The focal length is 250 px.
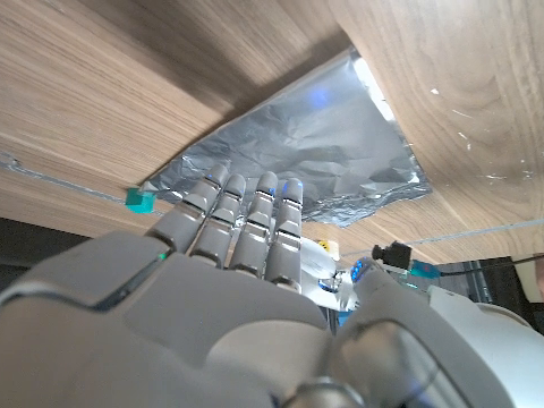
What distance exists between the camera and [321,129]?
23.3 centimetres

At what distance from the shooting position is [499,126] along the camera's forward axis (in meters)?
0.237

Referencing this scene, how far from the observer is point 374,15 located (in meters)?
0.157

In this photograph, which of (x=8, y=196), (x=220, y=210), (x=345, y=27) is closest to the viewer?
(x=220, y=210)

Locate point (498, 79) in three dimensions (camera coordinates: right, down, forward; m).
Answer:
(0.166, -0.084, 0.196)

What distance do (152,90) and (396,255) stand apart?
288mm

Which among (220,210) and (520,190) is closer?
(220,210)

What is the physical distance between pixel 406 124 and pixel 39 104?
1.086 feet

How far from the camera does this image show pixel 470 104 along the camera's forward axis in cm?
21.6

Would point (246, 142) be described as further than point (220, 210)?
Yes

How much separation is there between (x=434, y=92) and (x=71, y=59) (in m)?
0.276

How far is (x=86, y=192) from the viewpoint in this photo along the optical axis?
36.7cm

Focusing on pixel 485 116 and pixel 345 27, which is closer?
pixel 345 27

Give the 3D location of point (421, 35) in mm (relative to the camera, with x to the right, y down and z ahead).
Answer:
(95, -99, 168)

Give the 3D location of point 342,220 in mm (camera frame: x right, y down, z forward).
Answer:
(115, 26, 417)

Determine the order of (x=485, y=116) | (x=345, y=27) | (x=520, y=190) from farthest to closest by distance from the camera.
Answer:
(x=520, y=190)
(x=485, y=116)
(x=345, y=27)

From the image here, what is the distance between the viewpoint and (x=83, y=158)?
0.290 meters

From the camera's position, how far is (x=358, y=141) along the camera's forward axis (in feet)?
0.803

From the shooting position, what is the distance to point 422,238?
512mm

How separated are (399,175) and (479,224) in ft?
0.879

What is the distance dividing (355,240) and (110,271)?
0.526 meters

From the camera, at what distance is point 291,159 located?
27.0 centimetres

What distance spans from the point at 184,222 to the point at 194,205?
1.3 centimetres
